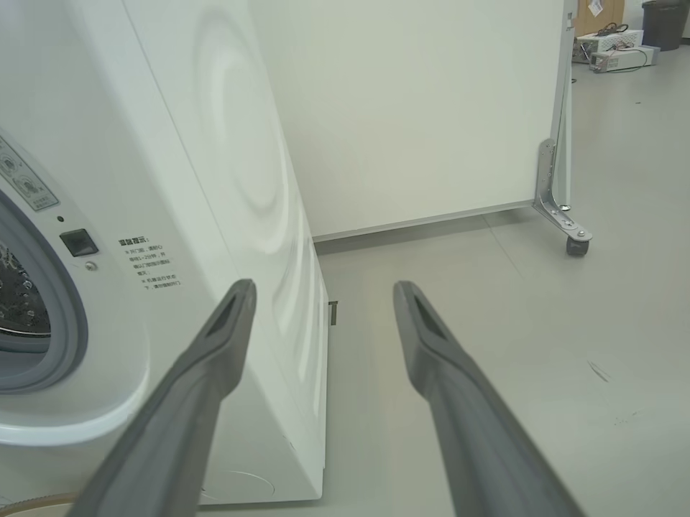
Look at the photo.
distance camera to the spot at pixel [230, 21] (mm) = 398
distance camera to the spot at pixel [33, 174] (mm) = 211
distance camera to the spot at pixel [556, 21] (mm) = 708
distance camera to the spot at pixel [61, 163] (mm) = 192
distance camera to the spot at pixel [10, 389] (mm) = 334
distance camera to the spot at pixel [150, 265] (mm) = 236
depth of the spot at pixel [376, 344] (mm) = 710
the spot at pixel [150, 265] / the spot at pixel [33, 174] distance (mm) = 96
